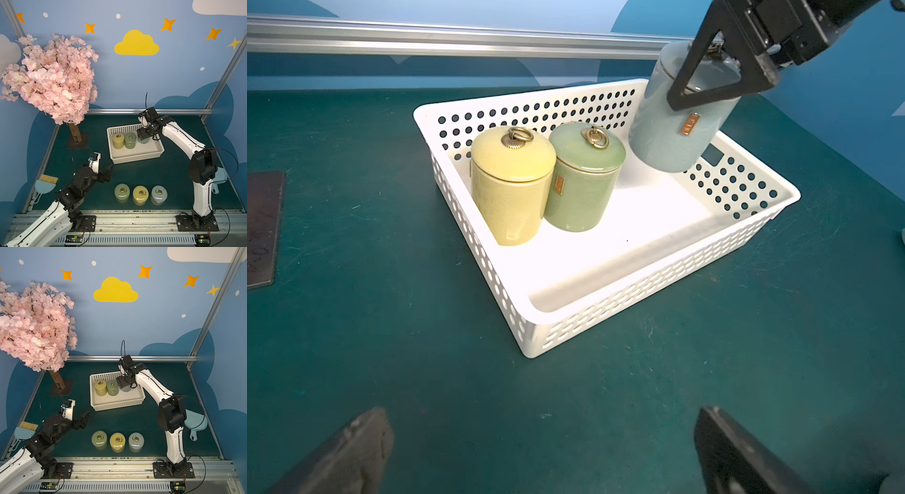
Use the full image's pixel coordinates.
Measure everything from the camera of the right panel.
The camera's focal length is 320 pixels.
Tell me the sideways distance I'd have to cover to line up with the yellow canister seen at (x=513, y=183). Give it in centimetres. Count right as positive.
-2.6
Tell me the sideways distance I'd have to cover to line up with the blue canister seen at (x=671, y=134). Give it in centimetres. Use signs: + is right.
11.8
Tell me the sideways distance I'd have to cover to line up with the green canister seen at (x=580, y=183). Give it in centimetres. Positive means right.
3.5
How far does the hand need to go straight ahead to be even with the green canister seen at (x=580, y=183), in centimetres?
22.9
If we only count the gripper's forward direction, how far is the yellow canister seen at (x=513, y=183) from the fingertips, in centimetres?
19.7
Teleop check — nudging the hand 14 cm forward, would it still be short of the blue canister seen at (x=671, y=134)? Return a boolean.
true
